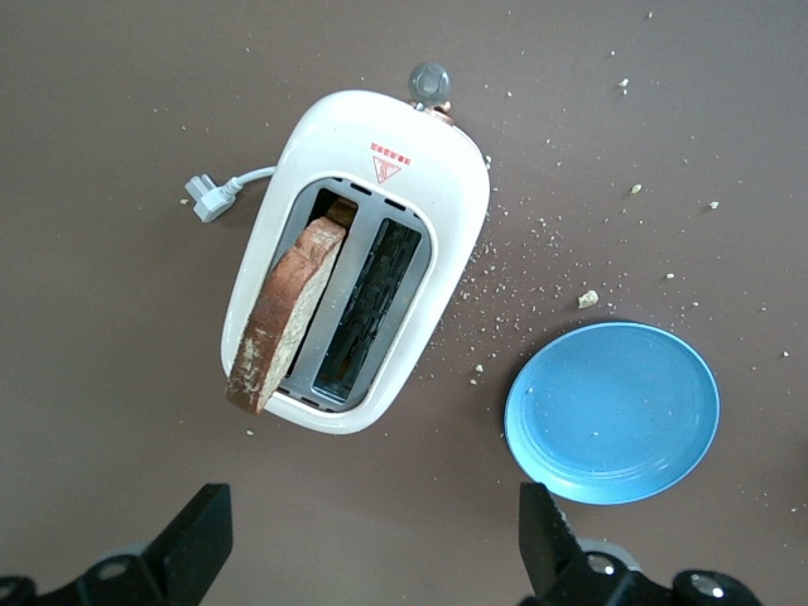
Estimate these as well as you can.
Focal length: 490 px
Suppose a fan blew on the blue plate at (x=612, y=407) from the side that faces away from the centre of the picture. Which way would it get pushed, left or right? Left.
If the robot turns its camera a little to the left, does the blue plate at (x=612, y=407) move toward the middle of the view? No.
